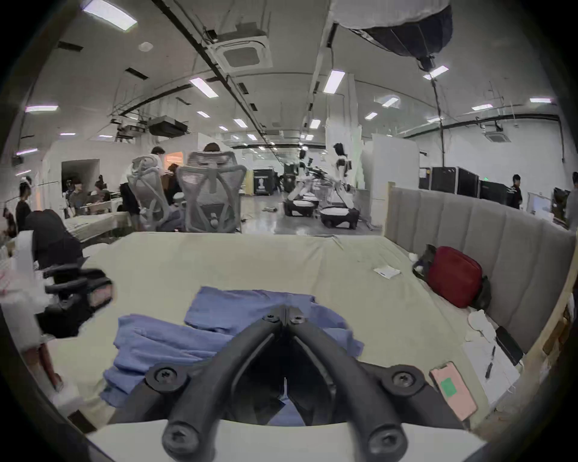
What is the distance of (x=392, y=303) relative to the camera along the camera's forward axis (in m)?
0.441

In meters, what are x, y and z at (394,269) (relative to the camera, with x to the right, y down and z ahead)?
(0.448, 0.162, 0.632)

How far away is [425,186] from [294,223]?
11.365 feet

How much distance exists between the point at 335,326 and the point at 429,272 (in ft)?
1.440

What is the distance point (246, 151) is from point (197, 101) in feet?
10.551

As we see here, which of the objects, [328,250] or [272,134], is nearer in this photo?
[328,250]

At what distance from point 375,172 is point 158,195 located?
3.171 meters

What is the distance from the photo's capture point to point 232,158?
1.099 metres

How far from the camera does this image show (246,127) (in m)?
6.681

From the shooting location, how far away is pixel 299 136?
715.9cm

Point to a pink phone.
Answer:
[453, 393]

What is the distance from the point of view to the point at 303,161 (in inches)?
144.78

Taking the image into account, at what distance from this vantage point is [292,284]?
564mm

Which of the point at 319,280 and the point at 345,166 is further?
the point at 345,166

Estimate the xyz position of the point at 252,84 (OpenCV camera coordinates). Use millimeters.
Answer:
(-1366, -5486, 4768)

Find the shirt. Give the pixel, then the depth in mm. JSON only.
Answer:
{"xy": [249, 303], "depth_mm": 440}

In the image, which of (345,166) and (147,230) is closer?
(147,230)

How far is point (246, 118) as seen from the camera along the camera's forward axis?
20.292 feet

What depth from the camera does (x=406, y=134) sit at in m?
5.664
